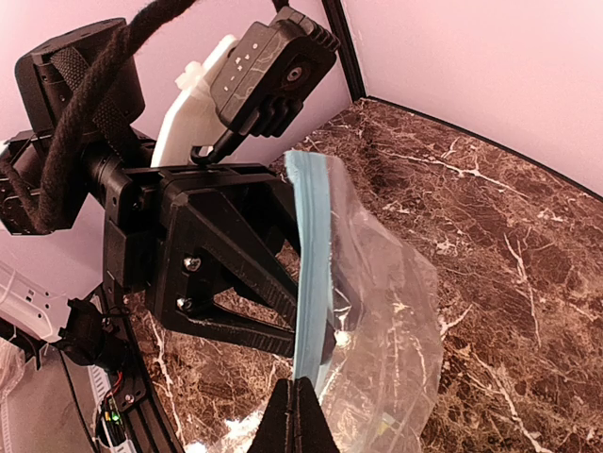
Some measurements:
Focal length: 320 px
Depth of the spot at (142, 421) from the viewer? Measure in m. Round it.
0.39
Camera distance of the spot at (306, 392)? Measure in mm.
82
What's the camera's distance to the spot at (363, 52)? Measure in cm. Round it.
67
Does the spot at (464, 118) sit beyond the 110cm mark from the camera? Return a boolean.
false
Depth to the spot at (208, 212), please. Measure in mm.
117
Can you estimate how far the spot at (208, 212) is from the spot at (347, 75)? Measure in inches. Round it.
29
